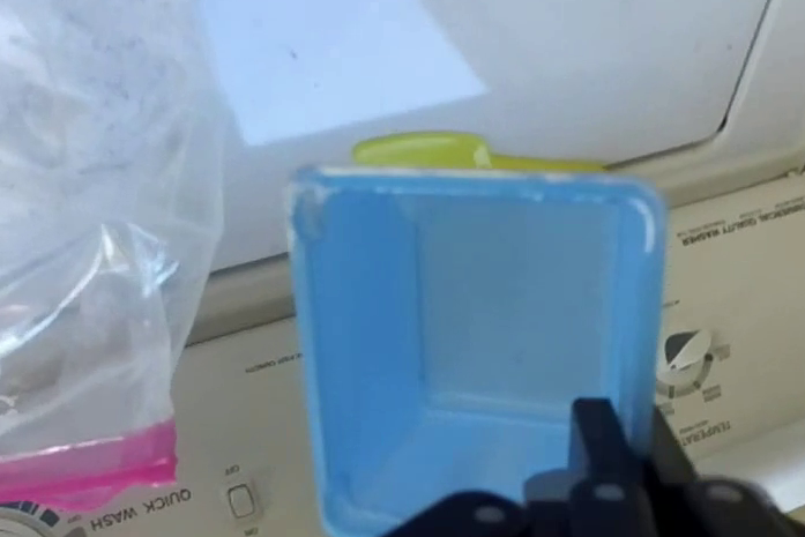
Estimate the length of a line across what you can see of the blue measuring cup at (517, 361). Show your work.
True size ≈ 7.1 cm
Endpoints: (303, 357), (655, 365)
Size in the image = √((655 - 303)² + (365 - 357)²) = 352 px
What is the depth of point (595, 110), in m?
0.461
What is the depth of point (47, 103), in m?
0.299
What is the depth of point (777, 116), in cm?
53.3
